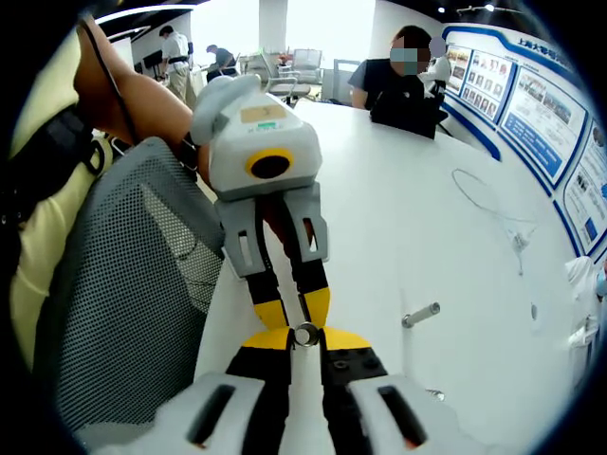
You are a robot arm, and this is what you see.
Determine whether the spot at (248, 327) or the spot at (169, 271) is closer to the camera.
The spot at (248, 327).

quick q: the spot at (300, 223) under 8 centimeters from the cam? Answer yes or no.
No.

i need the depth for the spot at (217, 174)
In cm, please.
Approximately 10.8 centimeters.

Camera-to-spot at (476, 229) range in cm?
Approximately 28.9 centimeters.

